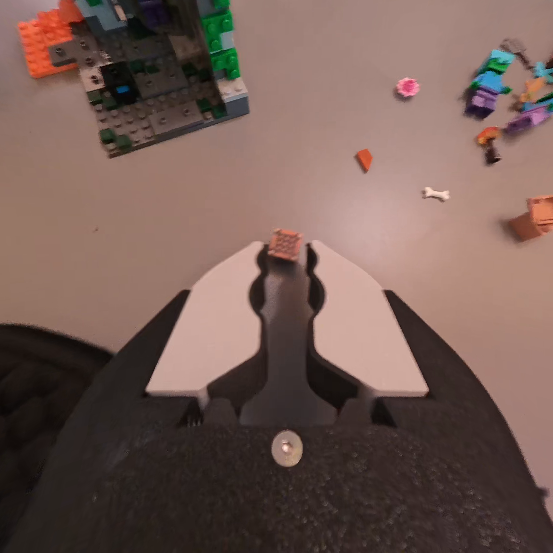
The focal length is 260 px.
If you measured straight from the white bone near x=435, y=193 to the pink flower near x=407, y=86 with a ruler, what would you get? 8.5cm
The brown slope tile near x=364, y=160: more than 7.6cm from the lens or not? True or false? true
Where along the depth axis is the small brown block near x=285, y=246, counting from the camera? 14.6cm
Am I right that the surface at x=428, y=374 is closer to the camera than the brown crate near x=539, y=216, or not? True or false? true
How far from the camera would you say the pink flower near x=407, y=86 is? 17.9cm
How far back from the lens is the surface at x=297, y=399? 14.4cm
How far off is the white bone near x=435, y=193 from whoever took this picture? 16.3cm
Now find how far the brown slope tile near x=364, y=160 is from the brown crate near x=539, y=216. 10.6cm
